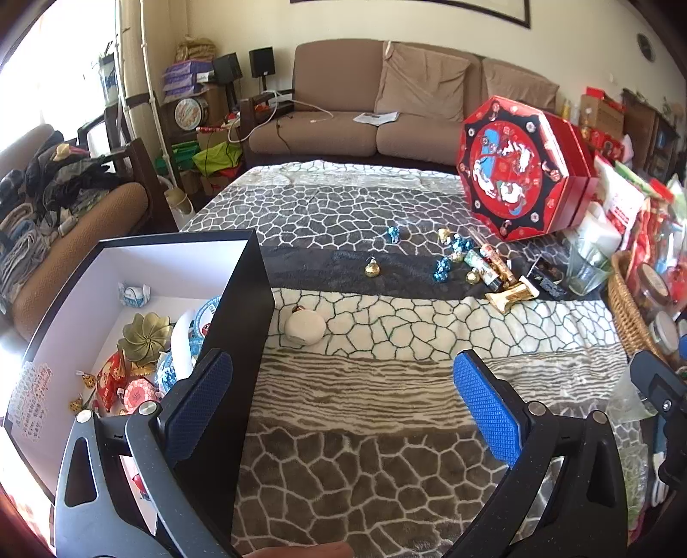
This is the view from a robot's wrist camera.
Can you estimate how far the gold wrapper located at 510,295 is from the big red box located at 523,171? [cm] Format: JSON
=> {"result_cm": 20.8}
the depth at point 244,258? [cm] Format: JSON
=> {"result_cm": 23.6}
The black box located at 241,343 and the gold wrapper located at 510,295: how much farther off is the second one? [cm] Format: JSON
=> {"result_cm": 9.4}
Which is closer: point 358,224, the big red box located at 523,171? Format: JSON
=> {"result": "big red box located at 523,171"}
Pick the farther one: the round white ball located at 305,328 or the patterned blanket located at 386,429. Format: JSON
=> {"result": "round white ball"}
